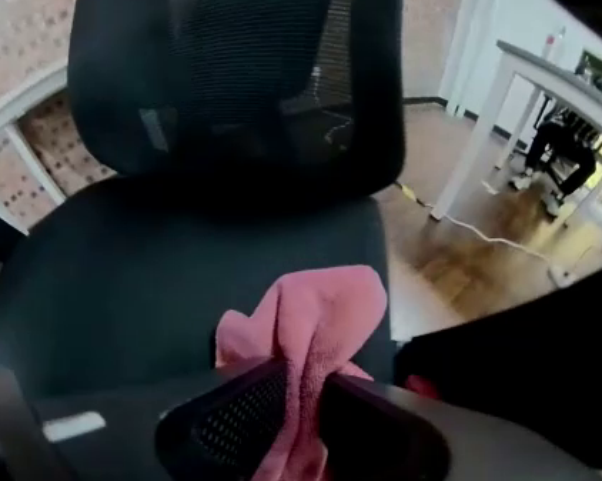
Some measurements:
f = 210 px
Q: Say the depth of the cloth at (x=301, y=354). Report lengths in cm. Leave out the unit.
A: 10.1
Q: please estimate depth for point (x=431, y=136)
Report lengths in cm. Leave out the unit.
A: 152.5
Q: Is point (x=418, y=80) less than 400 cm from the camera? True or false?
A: true
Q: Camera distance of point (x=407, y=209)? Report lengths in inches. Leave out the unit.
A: 37.0
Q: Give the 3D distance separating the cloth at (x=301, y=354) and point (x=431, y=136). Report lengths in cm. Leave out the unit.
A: 200.6
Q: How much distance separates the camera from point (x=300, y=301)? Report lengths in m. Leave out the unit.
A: 0.113
